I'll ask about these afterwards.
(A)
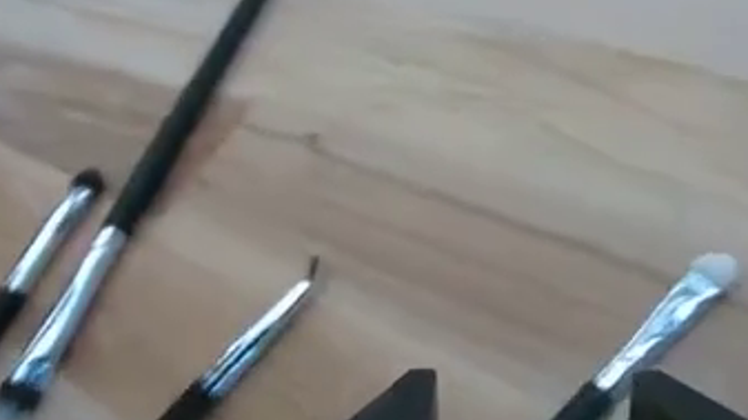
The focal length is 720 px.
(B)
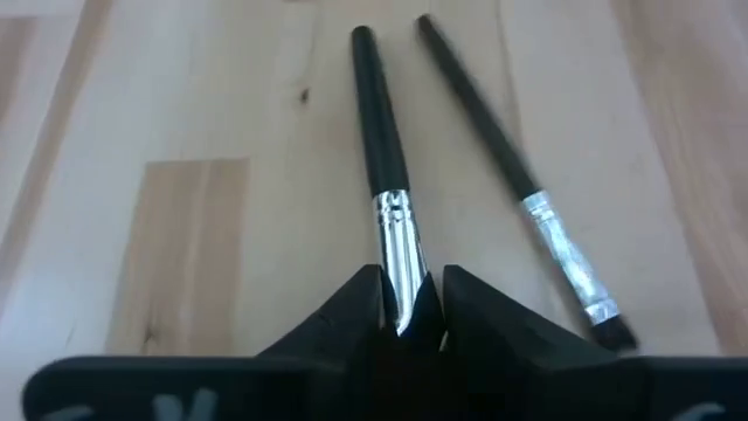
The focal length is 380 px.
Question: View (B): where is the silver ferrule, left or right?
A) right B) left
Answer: A) right

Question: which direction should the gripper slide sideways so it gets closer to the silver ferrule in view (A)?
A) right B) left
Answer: B) left

